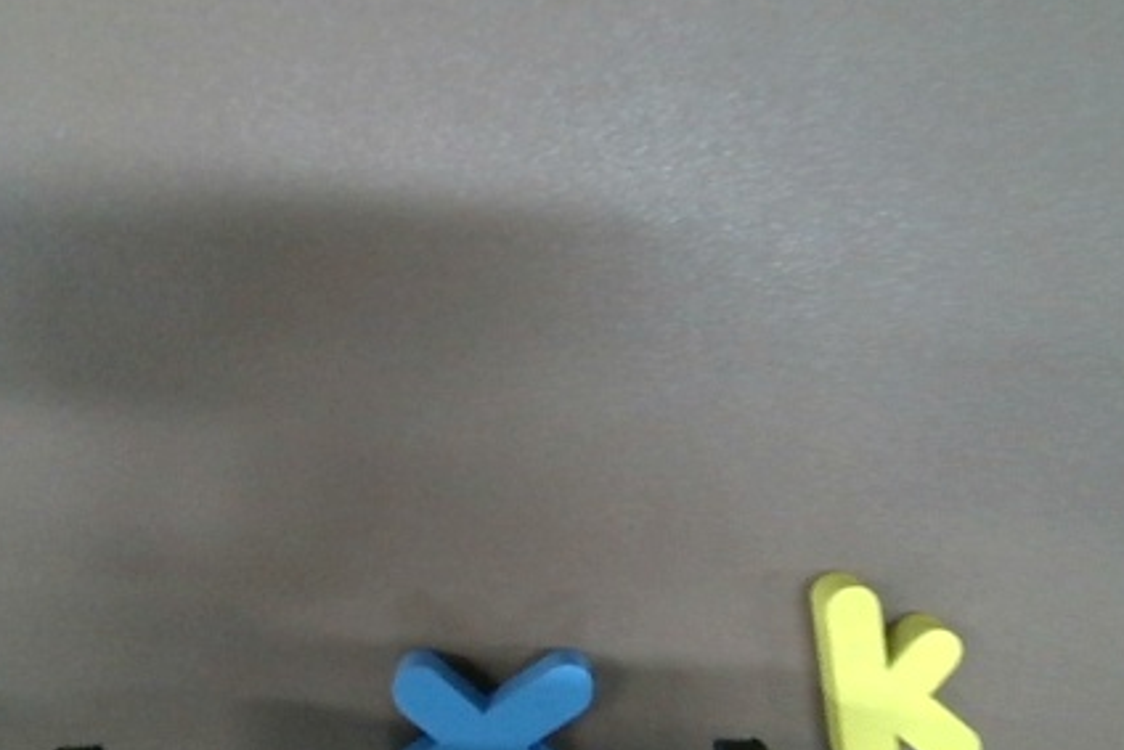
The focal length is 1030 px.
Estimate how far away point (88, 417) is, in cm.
16.0
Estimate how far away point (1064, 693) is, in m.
0.168
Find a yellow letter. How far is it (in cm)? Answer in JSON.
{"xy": [884, 679], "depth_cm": 16.2}
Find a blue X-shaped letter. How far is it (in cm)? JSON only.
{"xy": [478, 738], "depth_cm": 16.1}
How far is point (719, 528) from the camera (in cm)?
16.4
